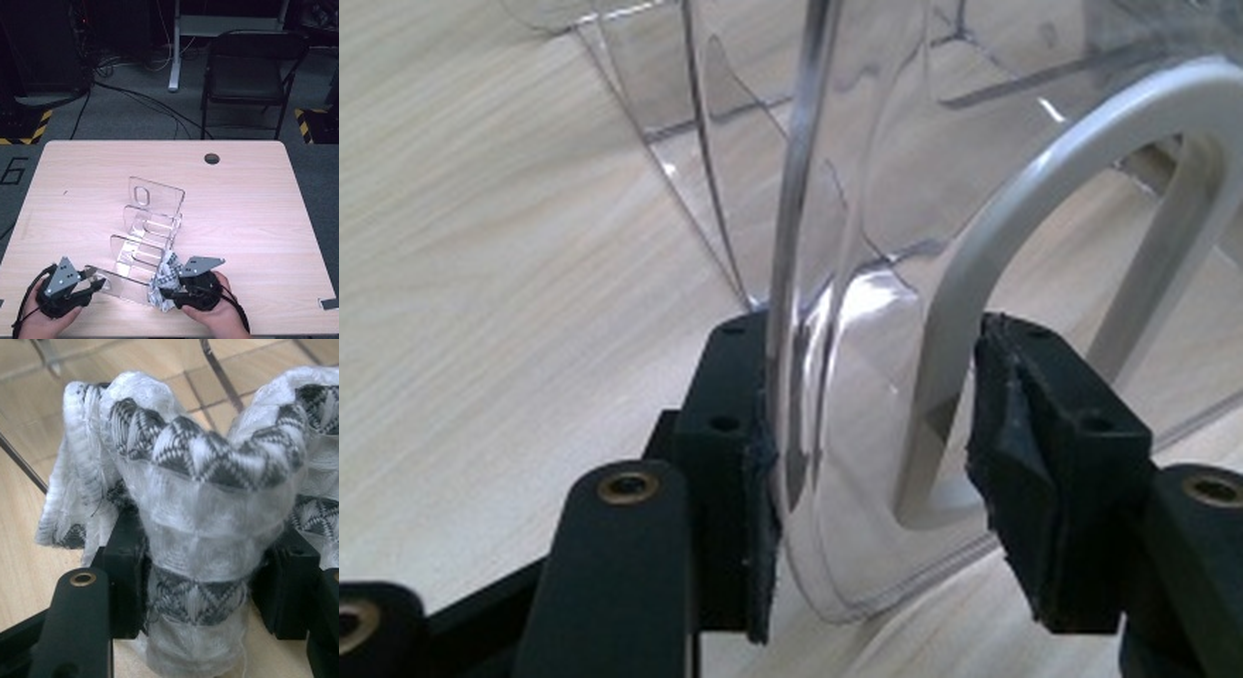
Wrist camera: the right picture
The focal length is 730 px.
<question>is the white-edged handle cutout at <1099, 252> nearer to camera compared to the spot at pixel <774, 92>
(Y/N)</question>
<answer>Y</answer>
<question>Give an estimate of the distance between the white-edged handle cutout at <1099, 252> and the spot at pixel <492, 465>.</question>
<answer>166 mm</answer>
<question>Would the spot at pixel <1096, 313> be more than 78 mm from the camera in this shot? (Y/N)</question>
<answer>Y</answer>
